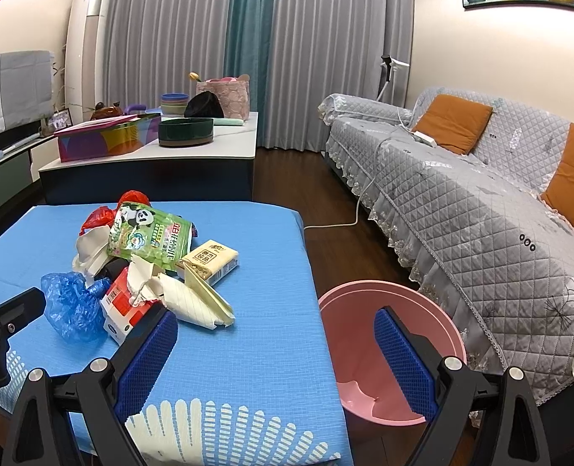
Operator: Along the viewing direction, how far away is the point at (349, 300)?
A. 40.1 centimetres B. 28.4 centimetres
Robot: A.
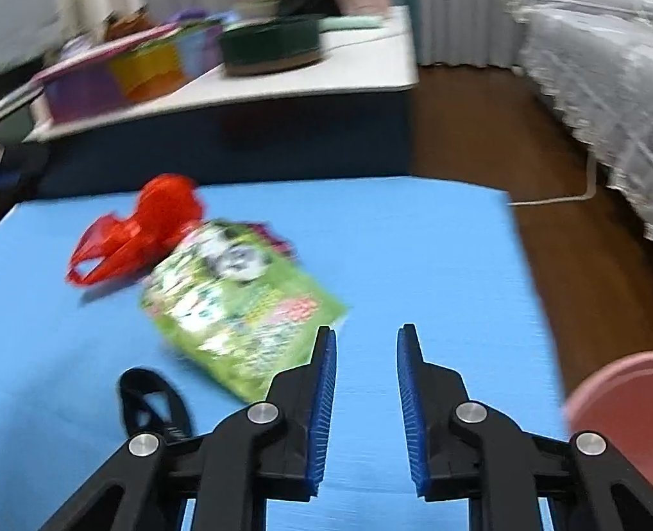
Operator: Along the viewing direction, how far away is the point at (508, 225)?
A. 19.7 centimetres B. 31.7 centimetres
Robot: B.
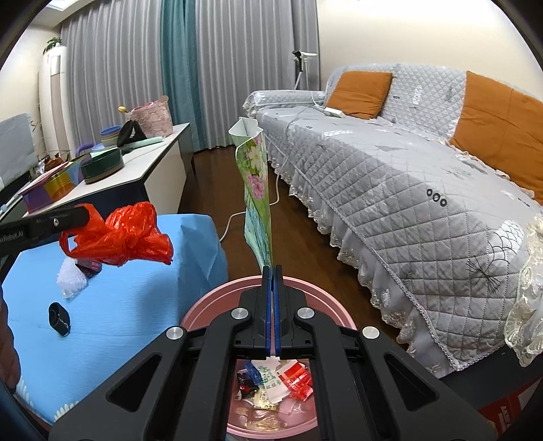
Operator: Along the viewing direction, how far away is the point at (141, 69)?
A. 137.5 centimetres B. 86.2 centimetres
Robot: A.
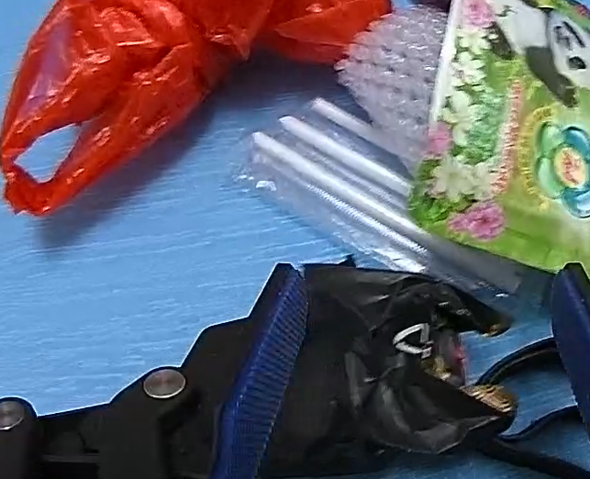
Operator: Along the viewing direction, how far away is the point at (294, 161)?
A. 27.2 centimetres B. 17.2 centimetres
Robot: B.
